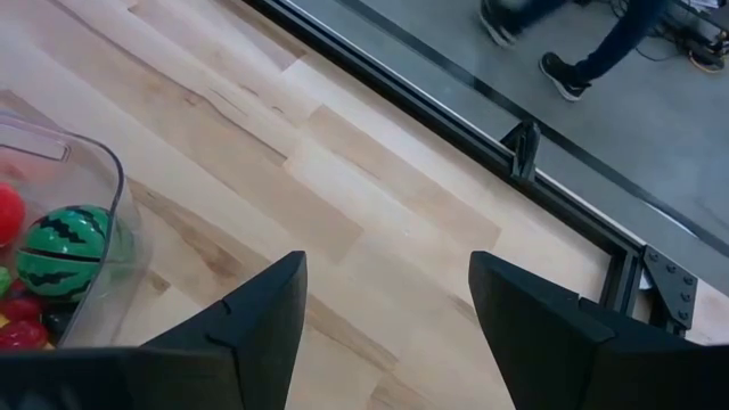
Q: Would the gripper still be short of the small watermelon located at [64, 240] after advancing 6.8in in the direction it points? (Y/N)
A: N
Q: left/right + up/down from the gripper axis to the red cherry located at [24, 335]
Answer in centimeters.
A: The sideways and vertical offset from the gripper's axis to the red cherry located at [24, 335] is 21.0cm to the left and 9.4cm down.
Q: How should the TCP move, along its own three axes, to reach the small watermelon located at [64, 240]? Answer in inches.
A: Shift 7.5in to the left, 1.7in down and 4.0in forward.
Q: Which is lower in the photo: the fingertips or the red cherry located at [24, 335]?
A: In the photo, the red cherry located at [24, 335] appears lower than the fingertips.
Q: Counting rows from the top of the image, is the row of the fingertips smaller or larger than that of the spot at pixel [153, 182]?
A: The row number is larger for the fingertips.
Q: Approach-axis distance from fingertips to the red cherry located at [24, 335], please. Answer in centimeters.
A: It's 7.9cm.
